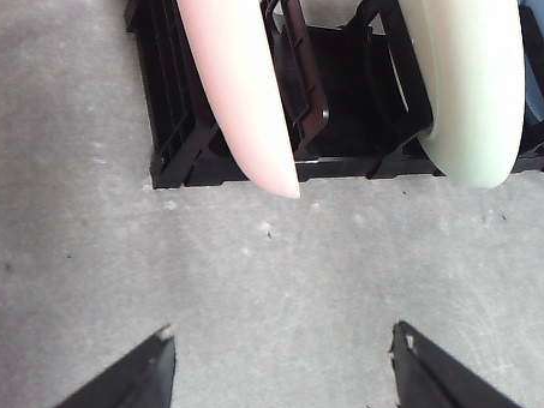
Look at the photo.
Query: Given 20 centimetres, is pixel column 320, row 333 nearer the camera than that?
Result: no
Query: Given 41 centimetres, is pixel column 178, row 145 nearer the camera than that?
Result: yes
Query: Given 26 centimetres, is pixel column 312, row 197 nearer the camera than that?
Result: no
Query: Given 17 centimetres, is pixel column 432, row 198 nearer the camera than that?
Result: no
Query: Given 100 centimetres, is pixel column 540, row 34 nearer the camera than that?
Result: yes
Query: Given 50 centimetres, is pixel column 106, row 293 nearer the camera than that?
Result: yes
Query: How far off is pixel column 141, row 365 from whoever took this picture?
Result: 10.1 centimetres
